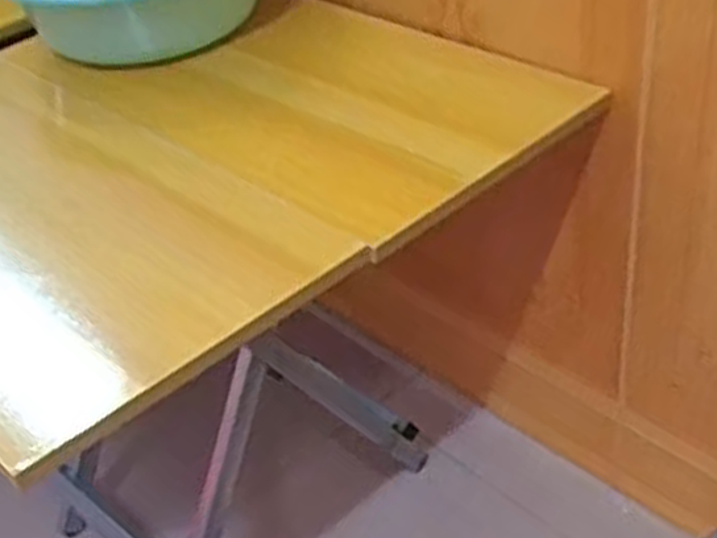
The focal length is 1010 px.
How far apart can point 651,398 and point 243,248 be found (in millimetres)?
528

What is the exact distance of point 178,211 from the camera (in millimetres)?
1225

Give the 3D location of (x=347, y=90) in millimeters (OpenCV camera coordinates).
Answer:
(-14, -220, 1255)

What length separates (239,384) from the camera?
102.8 centimetres

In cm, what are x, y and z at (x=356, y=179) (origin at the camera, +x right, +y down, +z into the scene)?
(-0.3, -11.2, 128.6)

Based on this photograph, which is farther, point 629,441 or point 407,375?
point 407,375

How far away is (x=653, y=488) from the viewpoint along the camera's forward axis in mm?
1190

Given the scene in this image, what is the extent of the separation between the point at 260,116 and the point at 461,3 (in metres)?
0.294

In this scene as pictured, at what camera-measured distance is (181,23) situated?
117.9 cm

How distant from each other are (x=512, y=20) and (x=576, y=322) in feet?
1.128

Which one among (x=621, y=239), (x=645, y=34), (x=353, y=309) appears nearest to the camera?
(x=645, y=34)

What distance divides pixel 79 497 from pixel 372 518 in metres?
0.358

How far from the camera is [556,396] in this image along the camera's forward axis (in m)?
1.244

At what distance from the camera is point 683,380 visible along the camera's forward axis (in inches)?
40.82

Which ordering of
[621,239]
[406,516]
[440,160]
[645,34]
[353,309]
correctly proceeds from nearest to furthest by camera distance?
[645,34] → [621,239] → [406,516] → [440,160] → [353,309]

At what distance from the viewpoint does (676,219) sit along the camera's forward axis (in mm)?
948

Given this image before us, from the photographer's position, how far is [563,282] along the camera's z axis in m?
1.122

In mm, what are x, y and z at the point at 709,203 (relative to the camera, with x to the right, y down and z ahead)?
(312, -58, 909)

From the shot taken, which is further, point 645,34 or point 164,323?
point 164,323

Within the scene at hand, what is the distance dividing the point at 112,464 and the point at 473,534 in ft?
1.567

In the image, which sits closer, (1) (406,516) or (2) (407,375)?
(1) (406,516)

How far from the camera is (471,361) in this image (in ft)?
4.958

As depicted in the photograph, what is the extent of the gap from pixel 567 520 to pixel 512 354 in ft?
0.705
